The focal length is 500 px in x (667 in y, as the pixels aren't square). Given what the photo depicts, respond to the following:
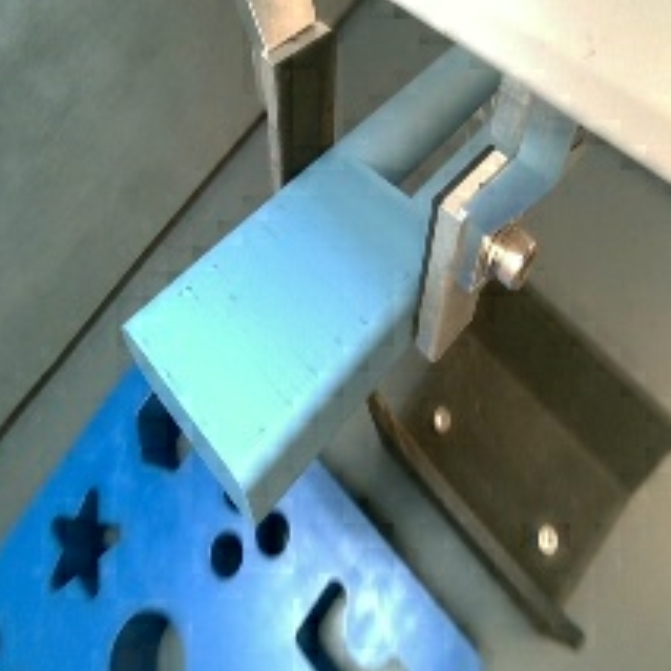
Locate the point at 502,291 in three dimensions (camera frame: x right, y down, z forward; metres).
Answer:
(0.098, -0.019, 0.291)

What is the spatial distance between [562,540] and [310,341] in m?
0.211

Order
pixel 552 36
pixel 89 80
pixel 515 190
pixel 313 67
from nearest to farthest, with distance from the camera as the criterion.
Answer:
1. pixel 552 36
2. pixel 515 190
3. pixel 313 67
4. pixel 89 80

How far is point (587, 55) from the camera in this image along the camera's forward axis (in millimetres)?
65

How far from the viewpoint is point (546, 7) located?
6.7 centimetres

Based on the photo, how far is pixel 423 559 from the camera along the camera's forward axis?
0.286 meters

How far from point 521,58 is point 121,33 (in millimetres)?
351

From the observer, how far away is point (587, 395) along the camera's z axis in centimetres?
27.2

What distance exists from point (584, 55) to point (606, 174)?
31.0 cm

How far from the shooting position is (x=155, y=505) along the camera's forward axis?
273mm

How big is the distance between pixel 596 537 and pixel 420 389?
11.4 centimetres

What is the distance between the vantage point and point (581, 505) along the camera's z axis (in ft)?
0.891

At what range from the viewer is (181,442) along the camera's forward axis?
321 millimetres

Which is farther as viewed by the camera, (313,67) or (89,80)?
(89,80)

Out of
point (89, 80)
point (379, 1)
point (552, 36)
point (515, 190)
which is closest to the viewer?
point (552, 36)

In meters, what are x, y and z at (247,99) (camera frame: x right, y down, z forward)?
(-0.069, -0.138, 0.387)

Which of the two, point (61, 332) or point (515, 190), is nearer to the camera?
point (515, 190)

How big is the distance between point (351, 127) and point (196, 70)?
0.120 m

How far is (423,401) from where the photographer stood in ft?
0.999

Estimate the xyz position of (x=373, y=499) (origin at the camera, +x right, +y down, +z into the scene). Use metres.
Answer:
(0.023, 0.075, 0.301)

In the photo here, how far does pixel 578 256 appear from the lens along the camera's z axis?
1.049ft

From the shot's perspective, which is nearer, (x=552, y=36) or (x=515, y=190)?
(x=552, y=36)

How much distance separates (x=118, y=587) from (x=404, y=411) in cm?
18.0
